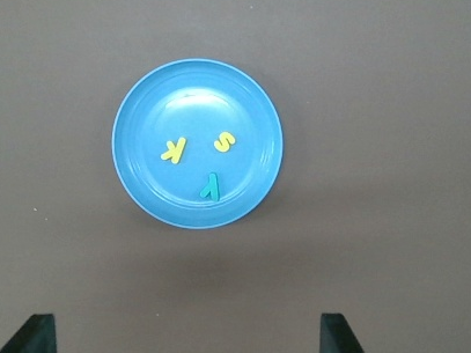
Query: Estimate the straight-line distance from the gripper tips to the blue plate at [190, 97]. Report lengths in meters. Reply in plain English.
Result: The Euclidean distance from the gripper fingertips to the blue plate at [190, 97] is 0.387 m.
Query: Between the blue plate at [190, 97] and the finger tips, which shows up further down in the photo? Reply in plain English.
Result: In the photo, the finger tips appear further down.
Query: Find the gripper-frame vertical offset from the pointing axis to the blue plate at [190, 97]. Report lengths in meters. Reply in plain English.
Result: In the gripper's own frame, the vertical correction needed to align with the blue plate at [190, 97] is 0.096 m up.
